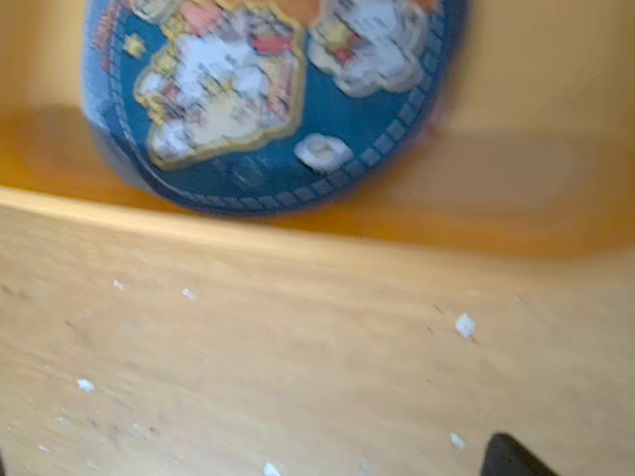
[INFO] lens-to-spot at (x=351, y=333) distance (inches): 9.5
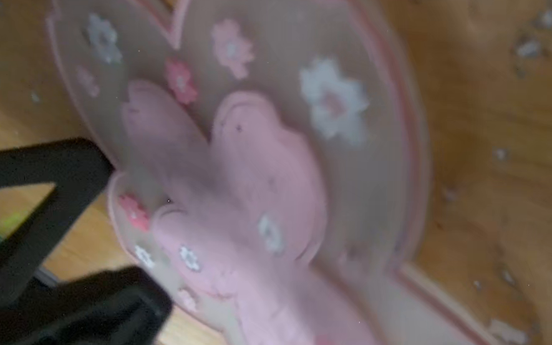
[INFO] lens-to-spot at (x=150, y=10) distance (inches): 4.0
